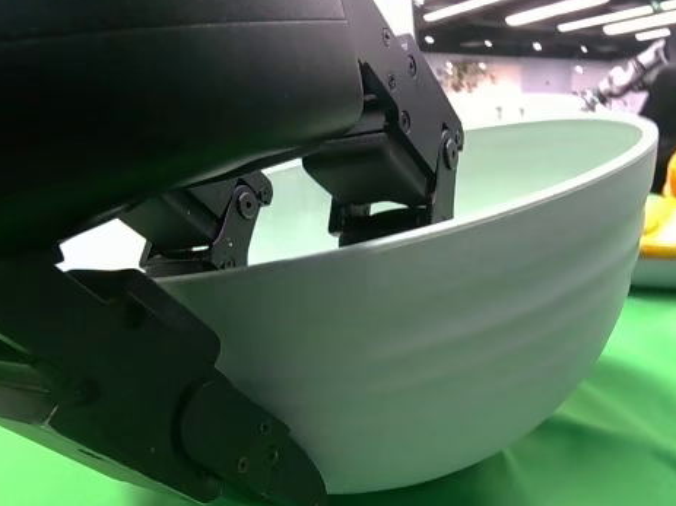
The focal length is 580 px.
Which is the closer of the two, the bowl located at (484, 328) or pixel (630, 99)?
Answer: The bowl located at (484, 328)
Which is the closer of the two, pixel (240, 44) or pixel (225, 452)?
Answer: Pixel (240, 44)
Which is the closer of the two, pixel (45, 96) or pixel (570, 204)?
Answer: Pixel (45, 96)
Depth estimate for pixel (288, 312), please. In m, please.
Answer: Roughly 0.124 m
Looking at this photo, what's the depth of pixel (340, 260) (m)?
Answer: Roughly 0.118 m
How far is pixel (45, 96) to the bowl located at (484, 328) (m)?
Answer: Roughly 0.101 m
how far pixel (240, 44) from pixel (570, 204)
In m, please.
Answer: Roughly 0.082 m
